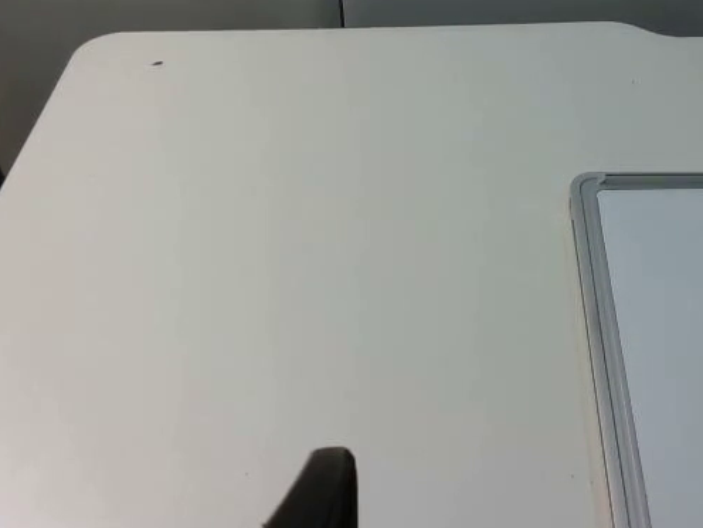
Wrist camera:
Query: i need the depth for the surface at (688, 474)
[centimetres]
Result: 42.9 centimetres.
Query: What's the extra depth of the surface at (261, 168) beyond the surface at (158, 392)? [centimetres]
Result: 14.1 centimetres.
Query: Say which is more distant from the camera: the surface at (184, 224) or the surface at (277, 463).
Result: The surface at (184, 224).
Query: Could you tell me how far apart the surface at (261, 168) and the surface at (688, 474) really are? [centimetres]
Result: 36.1 centimetres.
